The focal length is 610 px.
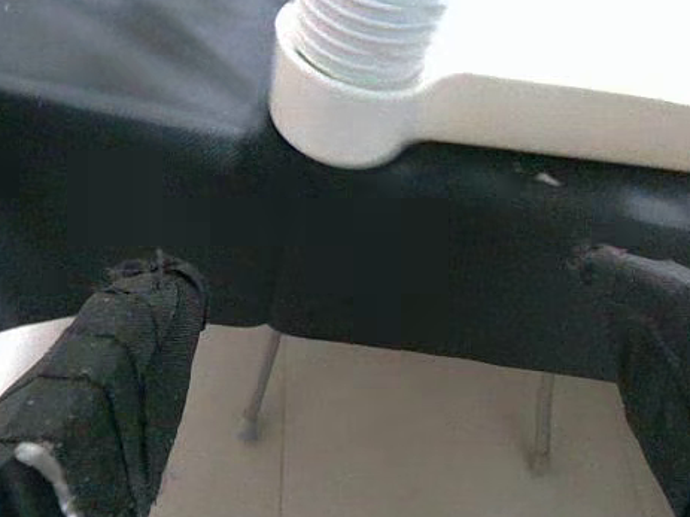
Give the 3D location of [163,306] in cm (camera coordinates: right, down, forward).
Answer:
(-2.5, 0.6, 8.3)

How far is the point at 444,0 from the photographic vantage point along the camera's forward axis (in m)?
0.168

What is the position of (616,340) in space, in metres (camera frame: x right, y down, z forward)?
(0.042, 0.013, 0.094)

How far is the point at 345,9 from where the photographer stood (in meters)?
0.164

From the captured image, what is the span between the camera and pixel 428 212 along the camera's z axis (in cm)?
19.8

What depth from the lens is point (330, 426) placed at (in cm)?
81.8

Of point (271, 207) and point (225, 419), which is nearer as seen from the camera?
point (271, 207)

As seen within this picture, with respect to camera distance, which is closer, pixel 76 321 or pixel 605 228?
pixel 76 321

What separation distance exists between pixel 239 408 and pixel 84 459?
76.6cm

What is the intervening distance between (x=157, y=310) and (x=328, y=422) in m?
0.767

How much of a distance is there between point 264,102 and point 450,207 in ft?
0.228

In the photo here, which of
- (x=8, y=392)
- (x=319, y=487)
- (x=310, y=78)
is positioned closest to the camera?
(x=8, y=392)

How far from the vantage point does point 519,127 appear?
201 millimetres

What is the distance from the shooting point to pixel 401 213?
0.656 feet

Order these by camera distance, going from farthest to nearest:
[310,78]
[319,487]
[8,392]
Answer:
[319,487], [310,78], [8,392]

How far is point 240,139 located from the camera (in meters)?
0.187

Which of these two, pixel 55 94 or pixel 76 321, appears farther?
pixel 55 94

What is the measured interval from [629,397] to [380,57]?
119mm

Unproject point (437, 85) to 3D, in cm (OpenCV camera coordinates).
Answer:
(2.9, -5.4, 18.9)

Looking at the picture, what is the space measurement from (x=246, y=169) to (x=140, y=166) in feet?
0.111

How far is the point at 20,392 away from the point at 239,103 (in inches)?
5.62

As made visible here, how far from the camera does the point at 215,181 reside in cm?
19.6

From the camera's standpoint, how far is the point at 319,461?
0.794m
